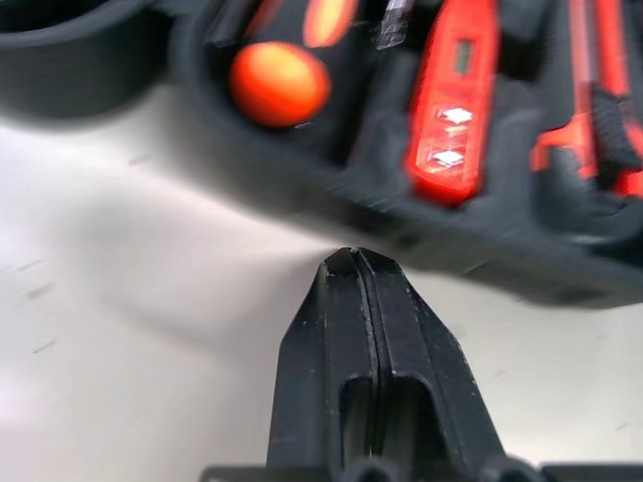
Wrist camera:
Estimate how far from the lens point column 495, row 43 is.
10.6 centimeters
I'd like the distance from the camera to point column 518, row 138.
9.8 centimeters
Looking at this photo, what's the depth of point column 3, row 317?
8.2 centimeters
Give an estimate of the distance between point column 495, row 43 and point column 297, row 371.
10.0 centimeters
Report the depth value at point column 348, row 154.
9.6 centimeters
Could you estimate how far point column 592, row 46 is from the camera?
11.2 centimeters
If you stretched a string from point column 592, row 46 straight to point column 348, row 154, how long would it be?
8.0 centimeters
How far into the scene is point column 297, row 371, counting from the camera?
6.0 centimeters
